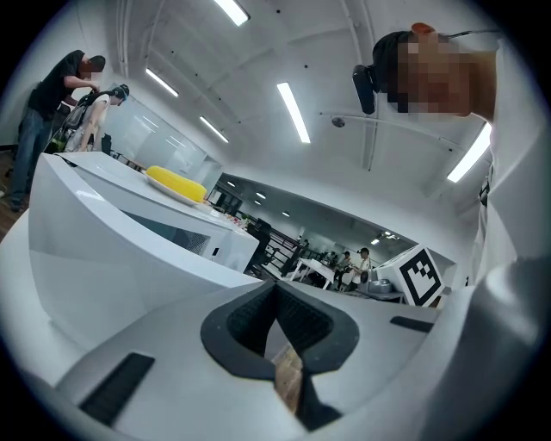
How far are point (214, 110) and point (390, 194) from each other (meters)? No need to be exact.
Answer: 5.84 m
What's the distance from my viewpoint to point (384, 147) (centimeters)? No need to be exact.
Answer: 197 cm
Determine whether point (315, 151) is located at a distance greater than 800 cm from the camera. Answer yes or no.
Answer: no
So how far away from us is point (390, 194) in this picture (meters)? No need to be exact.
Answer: 2.41 m
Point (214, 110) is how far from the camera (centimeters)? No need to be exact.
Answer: 352 cm
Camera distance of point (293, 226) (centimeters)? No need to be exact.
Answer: 488 cm
